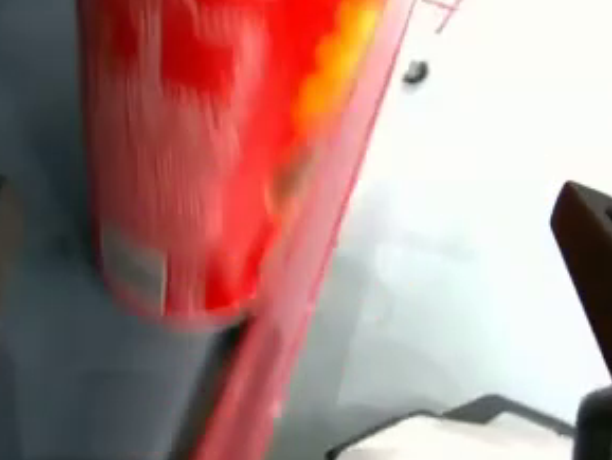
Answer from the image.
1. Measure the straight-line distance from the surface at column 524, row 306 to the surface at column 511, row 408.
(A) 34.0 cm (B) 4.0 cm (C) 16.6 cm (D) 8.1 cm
A
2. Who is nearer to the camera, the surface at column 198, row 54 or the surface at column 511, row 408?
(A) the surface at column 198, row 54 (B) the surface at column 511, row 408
A
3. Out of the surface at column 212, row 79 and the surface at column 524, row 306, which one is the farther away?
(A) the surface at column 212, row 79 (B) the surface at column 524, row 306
B
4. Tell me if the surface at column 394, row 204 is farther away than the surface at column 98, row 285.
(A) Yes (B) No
A
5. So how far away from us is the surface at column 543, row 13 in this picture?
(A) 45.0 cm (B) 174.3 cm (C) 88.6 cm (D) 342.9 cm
B
